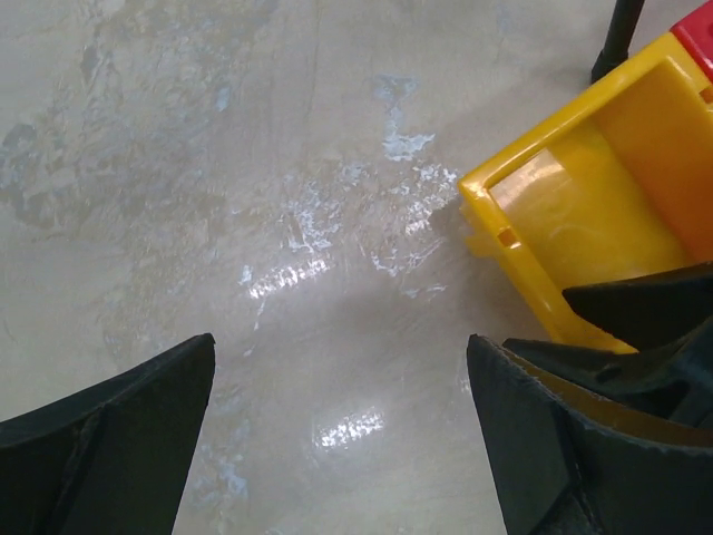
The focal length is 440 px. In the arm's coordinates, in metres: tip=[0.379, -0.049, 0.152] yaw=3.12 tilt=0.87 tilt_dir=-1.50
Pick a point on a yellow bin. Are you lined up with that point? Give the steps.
Yellow bin: pixel (602, 213)
Where the gripper would land if lowered straight down: (369, 313)
Gap right in the image ≈ 0.147 m
Gap up in the image ≈ 0.065 m
Image right, in the arm's axes = (cos(yaw), sin(yaw)) = (cos(3.12), sin(3.12)) = (-1.000, 0.022)
Image up, in the arm's axes = (-sin(yaw), cos(yaw)) = (-0.022, -1.000)
Move = gap right × image right + gap up × image up = 0.147 × (-1.000, 0.022) + 0.065 × (-0.022, -1.000) = (-0.148, -0.062) m
New position = tip + move = (0.379, -0.049) + (-0.148, -0.062) = (0.231, -0.111) m
Length of the move = √((-0.148)² + (-0.062)²) = 0.160 m
Lined up (within 0.02 m)? 0.160 ≥ 0.02, so no
